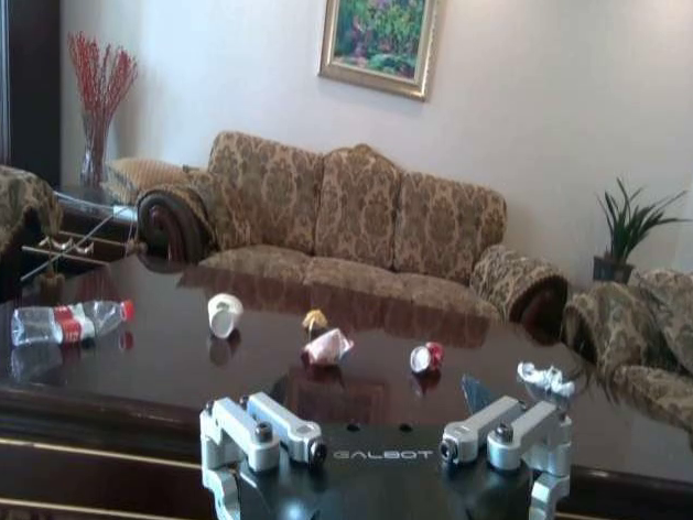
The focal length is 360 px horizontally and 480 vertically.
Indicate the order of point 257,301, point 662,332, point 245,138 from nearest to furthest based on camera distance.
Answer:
point 257,301, point 662,332, point 245,138

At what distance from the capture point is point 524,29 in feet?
8.688

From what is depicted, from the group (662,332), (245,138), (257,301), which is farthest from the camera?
(245,138)

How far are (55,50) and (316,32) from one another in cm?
181.7

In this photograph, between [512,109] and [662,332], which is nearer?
[662,332]

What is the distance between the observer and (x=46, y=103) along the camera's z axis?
2.508 metres

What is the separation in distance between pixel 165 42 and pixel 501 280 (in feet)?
8.553

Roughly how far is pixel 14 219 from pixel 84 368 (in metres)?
0.965

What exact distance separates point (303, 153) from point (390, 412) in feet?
6.378

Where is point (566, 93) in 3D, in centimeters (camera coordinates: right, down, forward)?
(168.5, -95.7, 270.2)

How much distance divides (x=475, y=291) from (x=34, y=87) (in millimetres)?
3077

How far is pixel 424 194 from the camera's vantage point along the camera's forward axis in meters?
2.466

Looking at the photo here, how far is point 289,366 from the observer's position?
833mm

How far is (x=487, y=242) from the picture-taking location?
246.7 cm

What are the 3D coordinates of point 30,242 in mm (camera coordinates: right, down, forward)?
(-1201, -48, 1373)

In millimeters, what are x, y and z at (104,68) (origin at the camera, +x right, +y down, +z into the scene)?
(-1700, -1005, 2538)

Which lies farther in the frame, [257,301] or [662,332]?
[662,332]

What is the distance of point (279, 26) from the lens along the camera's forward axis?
2621 millimetres

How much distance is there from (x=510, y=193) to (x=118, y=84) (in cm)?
294.4

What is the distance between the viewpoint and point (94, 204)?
207.0 centimetres

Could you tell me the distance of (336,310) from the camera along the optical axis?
4.158ft

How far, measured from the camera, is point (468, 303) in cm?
195.2

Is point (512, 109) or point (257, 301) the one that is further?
point (512, 109)
